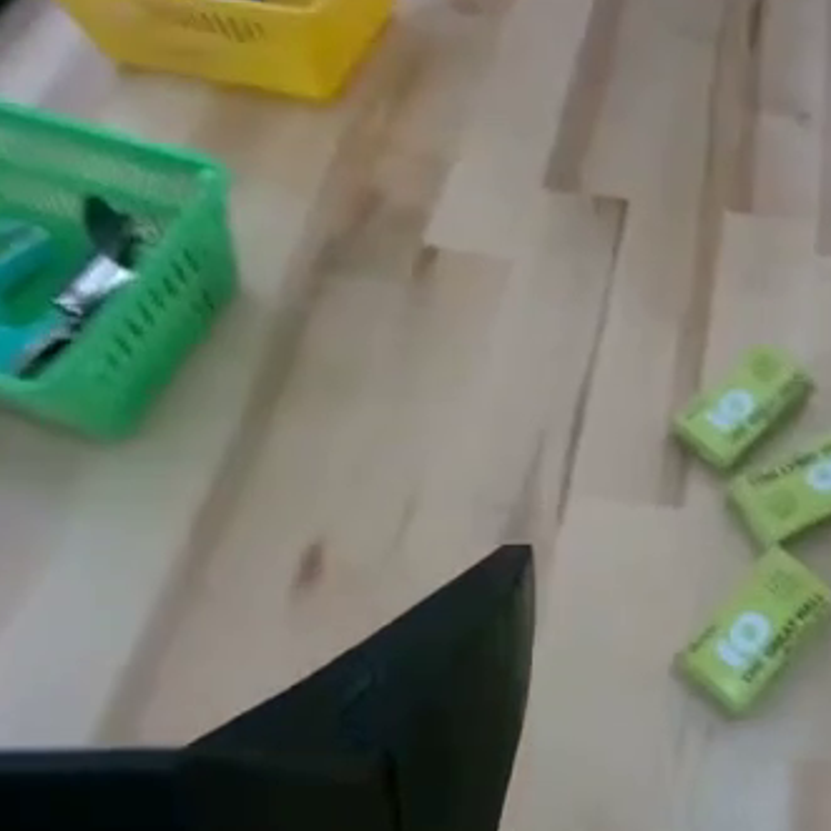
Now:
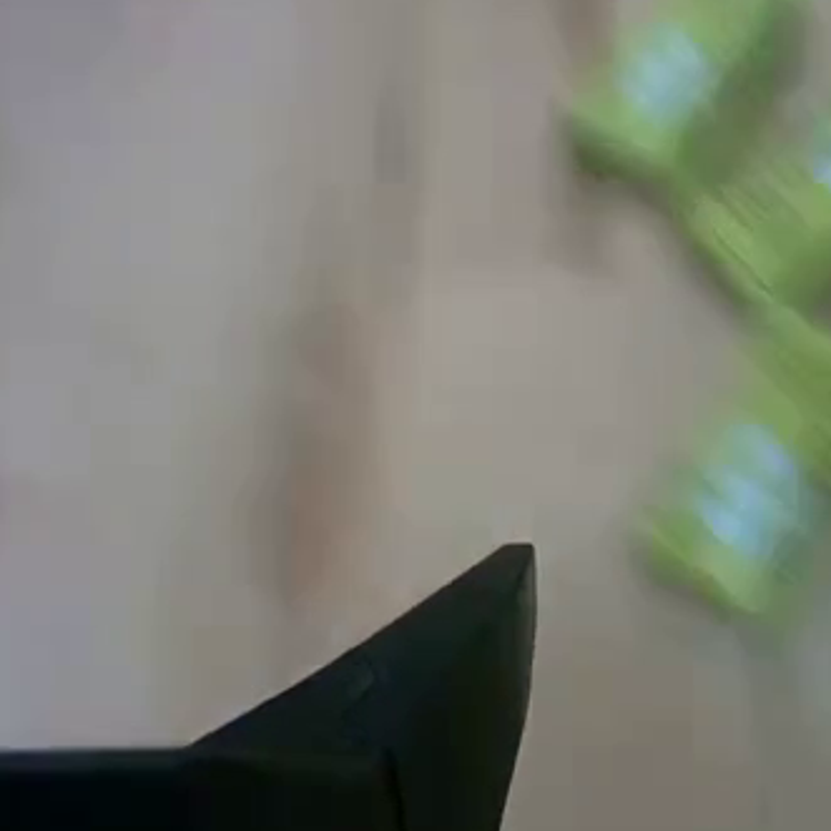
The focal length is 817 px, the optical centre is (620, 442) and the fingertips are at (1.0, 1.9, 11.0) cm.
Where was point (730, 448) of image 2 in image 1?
[735, 617]
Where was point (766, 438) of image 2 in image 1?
[757, 613]
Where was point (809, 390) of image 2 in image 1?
[784, 591]
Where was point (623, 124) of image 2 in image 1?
[703, 433]
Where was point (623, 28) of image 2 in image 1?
[709, 382]
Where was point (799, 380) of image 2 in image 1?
[779, 584]
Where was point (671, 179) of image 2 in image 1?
[724, 465]
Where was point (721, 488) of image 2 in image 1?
[730, 638]
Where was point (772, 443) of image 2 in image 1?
[759, 616]
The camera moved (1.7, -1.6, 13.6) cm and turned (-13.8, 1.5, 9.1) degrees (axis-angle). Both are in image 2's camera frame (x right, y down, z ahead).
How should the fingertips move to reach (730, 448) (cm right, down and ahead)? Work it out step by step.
Match in image 1: (735, 617)
Lens distortion: small
Without the rotation = (735, 617) rotated by (13.8, -1.5, -9.1) degrees = (721, 400)
Shift in y = 400 - 448 = -48 px
Pixels from centre = 400 - 442 = -42 px
Depth = (focal length * move down - pixels from centre * move ahead) / shift = (817 * (-1.6) - (-42) * 13.6) / (-48) = (-1307.2 - (-571.2)) / (-48) = -736 / (-48) = 15.3 cm
Right of the camera = (x - centre x) * depth / focal length = (730 - 620) * 15.3 / 817 = 2.1 cm
Down from the camera = (y - centre y) * depth / focal length = (448 - 442) * 15.3 / 817 = 0.1 cm
From the fingertips = (right, down, depth) - fingertips = (2.1, 0.1, 15.3) - (1.0, 1.9, 11.0) = (1.1, -1.8, 4.3) cm
Between the fingers? no
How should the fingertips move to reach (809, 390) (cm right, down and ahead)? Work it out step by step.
Match in image 1: (784, 591)
Lens distortion: too large to triangulate
Depth by eye ≈ 16.1 cm
Right of the camera = (x - centre x) * depth / focal length = (809 - 620) * 16.1 / 817 = 3.7 cm
Down from the camera = (y - centre y) * depth / focal length = (390 - 442) * 16.1 / 817 = -1.0 cm
From the fingertips = (right, down, depth) - fingertips = (3.7, -1.0, 16.1) - (1.0, 1.9, 11.0) = (2.7, -2.9, 5.1) cm
Between the fingers? no
